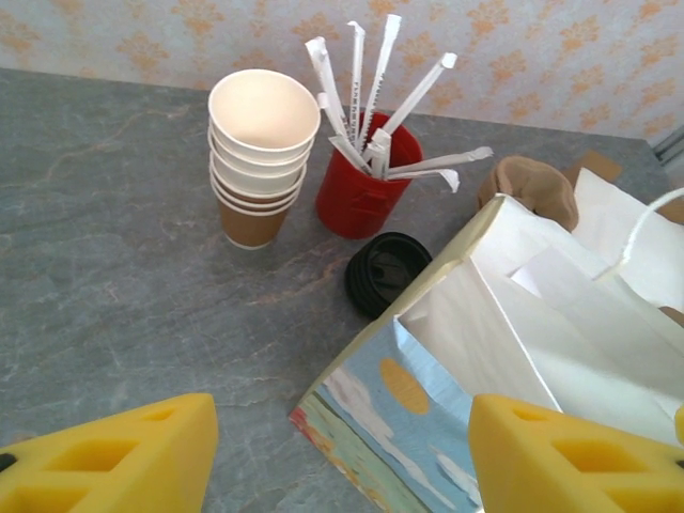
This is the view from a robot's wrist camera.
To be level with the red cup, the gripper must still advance 36 cm.
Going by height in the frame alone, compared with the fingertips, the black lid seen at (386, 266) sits higher.
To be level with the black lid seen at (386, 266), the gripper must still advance 34 cm.
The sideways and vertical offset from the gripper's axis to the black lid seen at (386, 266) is 5 cm right and 13 cm down.
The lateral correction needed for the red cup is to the right.
